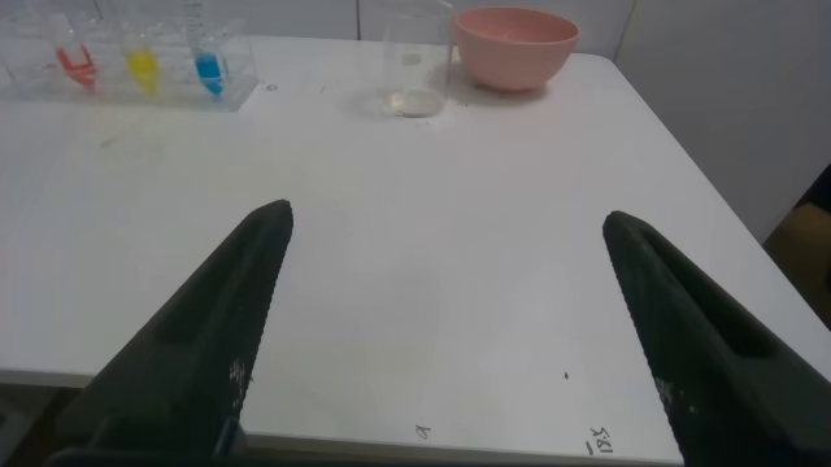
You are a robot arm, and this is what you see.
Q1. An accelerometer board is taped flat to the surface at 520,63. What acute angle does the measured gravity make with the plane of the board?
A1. 19°

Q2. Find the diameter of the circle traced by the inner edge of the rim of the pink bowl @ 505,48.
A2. 14 cm

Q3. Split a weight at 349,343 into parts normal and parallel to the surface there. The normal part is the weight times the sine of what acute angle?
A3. 90°

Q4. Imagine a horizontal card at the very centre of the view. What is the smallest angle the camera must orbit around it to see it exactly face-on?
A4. 48°

